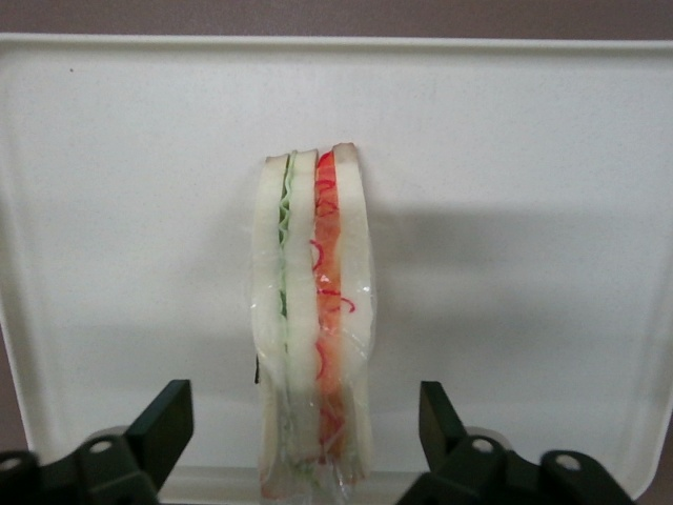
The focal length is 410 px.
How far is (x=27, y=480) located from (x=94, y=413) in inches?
7.00

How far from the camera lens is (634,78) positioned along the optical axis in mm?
194

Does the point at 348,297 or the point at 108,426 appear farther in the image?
the point at 108,426

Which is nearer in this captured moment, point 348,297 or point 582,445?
point 348,297

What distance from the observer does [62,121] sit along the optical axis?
0.205 m

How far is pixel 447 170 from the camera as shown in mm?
208

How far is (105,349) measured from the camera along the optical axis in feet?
0.785

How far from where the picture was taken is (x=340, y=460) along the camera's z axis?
15.6 centimetres

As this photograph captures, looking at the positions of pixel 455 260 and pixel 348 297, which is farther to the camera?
pixel 455 260

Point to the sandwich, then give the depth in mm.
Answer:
[312, 316], 156 mm

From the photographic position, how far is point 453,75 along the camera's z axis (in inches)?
7.70

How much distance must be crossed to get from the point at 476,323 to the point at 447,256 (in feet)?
0.144

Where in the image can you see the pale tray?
[526, 157]

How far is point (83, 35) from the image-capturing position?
195 mm

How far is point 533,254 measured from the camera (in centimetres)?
21.8

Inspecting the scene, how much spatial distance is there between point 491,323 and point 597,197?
0.281 ft

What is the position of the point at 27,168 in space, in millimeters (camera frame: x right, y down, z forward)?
(-163, -47, 212)

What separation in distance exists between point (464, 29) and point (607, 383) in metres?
0.212

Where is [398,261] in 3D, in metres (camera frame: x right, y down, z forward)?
(0.032, 0.002, 0.221)
